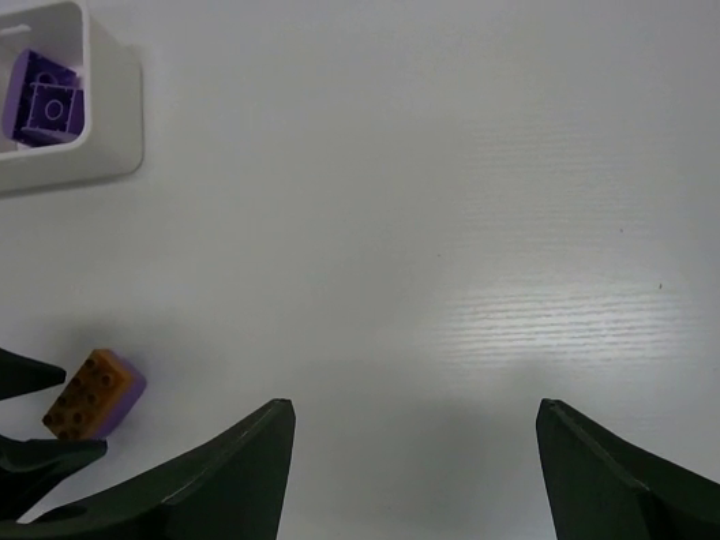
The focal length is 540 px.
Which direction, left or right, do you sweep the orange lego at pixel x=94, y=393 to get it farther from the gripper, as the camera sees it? left
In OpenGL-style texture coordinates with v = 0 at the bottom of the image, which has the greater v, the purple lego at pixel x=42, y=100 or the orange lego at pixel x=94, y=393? the purple lego
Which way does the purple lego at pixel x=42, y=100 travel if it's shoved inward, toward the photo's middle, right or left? right
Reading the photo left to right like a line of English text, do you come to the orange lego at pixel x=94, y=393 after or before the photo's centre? before
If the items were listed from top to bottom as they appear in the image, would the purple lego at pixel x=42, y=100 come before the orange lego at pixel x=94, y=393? yes
